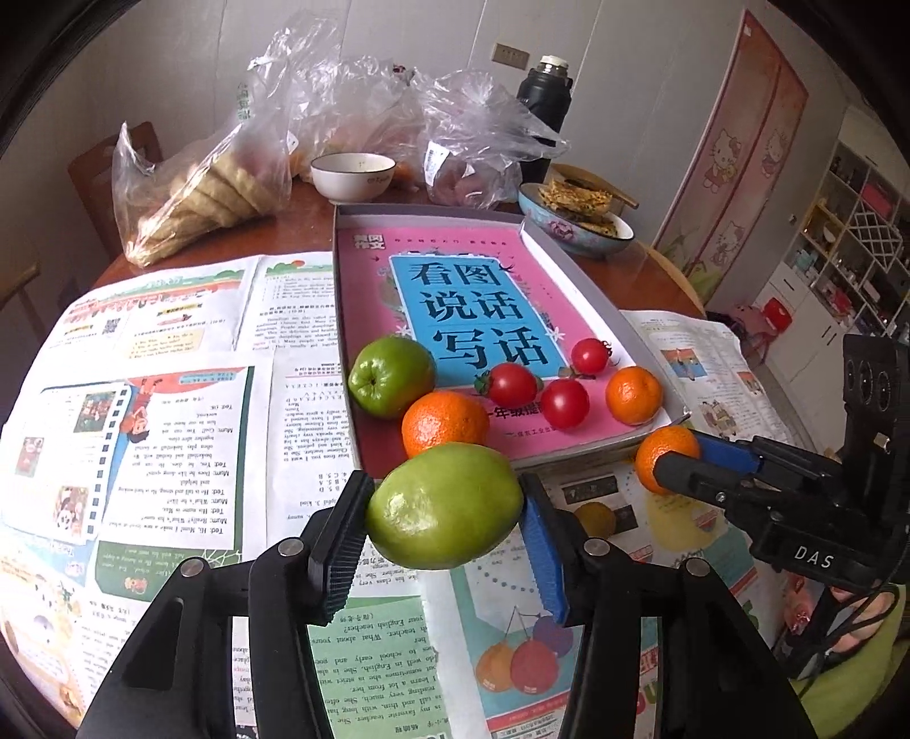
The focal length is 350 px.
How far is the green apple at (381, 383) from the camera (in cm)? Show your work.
Physical size ≈ 4.5 cm
Opposite edges: (358, 405), (422, 346)
Apparent size = √((422 - 358)² + (405 - 346)²) = 87 px
Distance from the camera = focal length × physical size / apparent size = 350 × 4.5 / 87 = 18.1 cm
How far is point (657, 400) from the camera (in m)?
0.21
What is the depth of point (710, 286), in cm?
180.9
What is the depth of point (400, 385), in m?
0.17
